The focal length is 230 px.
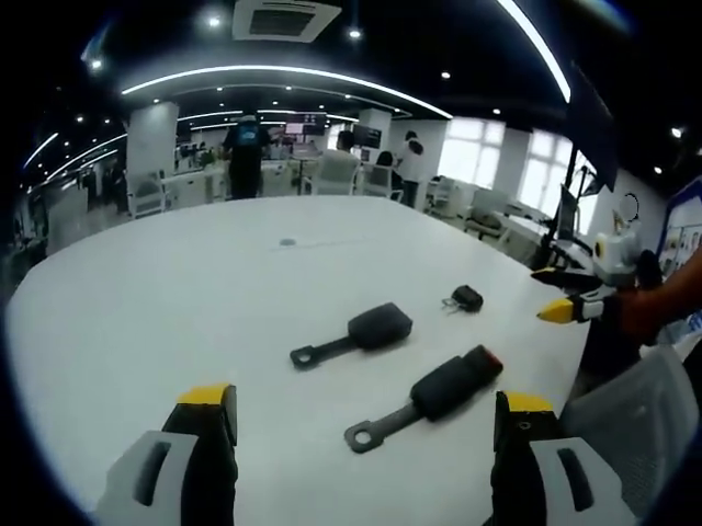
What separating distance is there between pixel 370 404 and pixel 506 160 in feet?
17.657

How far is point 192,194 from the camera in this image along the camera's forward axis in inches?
75.74

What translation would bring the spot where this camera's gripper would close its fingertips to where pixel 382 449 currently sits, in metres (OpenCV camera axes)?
(0.016, 0.094, 0.054)

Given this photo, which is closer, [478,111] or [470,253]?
[470,253]

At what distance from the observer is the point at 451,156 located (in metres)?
4.713

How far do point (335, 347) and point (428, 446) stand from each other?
156 millimetres

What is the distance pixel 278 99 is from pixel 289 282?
6.283 m

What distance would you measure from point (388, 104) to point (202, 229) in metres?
6.240

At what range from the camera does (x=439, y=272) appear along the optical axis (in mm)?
496

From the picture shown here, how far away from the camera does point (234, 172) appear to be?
1929 millimetres

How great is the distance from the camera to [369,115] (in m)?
5.114

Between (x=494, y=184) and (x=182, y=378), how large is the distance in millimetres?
5394

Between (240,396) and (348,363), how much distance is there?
127mm

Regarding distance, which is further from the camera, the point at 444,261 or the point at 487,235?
the point at 487,235

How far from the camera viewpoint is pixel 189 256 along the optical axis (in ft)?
1.295

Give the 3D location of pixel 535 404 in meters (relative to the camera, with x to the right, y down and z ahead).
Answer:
(0.080, 0.056, 0.072)

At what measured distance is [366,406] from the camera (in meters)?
0.211

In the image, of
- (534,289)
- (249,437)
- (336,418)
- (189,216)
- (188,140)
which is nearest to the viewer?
(249,437)

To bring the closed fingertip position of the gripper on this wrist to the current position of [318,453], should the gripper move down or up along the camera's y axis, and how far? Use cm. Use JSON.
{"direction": "down", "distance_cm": 9.1}

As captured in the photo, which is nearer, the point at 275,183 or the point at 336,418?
the point at 336,418

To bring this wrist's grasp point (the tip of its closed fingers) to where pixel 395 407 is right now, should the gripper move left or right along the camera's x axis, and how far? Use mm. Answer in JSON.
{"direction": "right", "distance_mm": 32}

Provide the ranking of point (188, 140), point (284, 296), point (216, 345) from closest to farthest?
point (216, 345) → point (284, 296) → point (188, 140)

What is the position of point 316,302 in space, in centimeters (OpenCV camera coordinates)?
(-6.7, 3.2, 34.5)

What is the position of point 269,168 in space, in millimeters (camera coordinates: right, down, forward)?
(-1086, -1352, 2375)

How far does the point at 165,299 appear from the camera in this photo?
0.276 meters

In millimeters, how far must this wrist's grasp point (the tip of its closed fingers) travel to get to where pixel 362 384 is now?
130

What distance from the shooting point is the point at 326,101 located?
4730 mm
